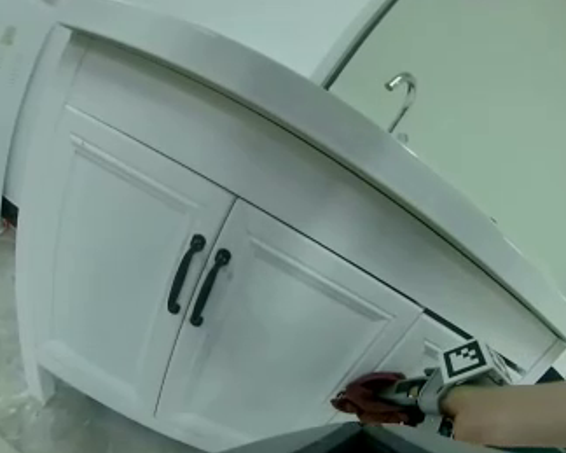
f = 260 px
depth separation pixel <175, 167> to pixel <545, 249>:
482 mm
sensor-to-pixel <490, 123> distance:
798 mm
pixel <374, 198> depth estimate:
306 mm
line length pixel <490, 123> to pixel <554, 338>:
835 mm
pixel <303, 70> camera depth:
732 mm
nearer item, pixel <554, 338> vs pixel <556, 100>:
Pixel <554, 338>
